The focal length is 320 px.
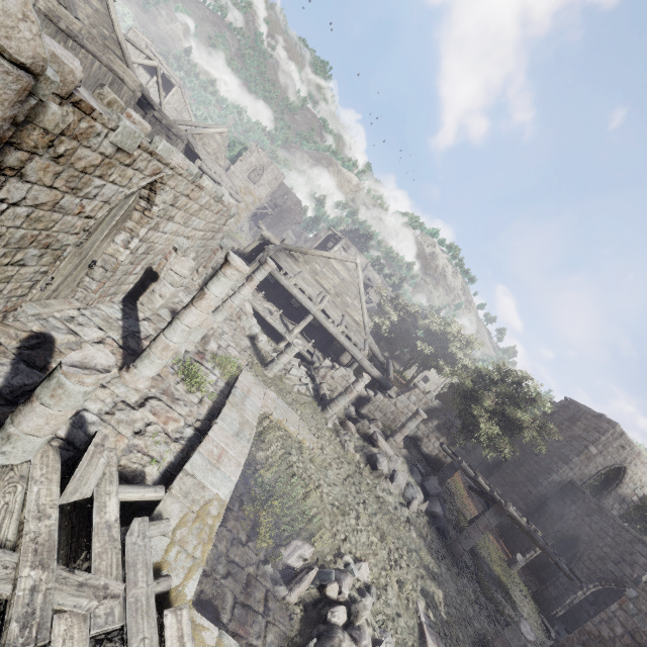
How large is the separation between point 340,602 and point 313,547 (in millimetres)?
1422

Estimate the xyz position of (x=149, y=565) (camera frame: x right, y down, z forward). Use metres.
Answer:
(-2.47, 3.44, 4.59)

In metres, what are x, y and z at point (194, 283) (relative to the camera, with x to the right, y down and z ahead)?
(-6.64, -2.06, 16.66)

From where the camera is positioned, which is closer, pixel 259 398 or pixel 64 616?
pixel 64 616

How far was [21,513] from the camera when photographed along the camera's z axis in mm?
4055

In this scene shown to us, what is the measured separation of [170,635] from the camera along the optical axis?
4.09 m

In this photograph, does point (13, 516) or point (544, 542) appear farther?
point (544, 542)

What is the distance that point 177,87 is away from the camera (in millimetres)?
44156

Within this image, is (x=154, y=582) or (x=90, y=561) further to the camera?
(x=154, y=582)

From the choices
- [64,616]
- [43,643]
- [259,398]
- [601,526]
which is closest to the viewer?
[43,643]

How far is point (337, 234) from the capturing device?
42.9 m

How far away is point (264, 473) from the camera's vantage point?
9719mm

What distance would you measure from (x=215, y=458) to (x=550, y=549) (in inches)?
549

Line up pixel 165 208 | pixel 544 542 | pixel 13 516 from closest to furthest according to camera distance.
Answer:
pixel 13 516
pixel 165 208
pixel 544 542

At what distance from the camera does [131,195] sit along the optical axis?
727 centimetres

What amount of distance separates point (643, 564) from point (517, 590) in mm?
6215

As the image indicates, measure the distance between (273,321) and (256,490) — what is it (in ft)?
37.0

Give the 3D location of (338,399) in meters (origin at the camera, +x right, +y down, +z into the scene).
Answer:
(0.70, 3.66, 15.49)

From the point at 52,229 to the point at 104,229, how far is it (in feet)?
6.34

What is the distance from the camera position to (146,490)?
5.47 metres

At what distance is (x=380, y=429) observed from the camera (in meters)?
18.0

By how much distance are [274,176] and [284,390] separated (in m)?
40.9

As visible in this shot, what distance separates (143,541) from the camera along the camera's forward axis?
15.6 ft
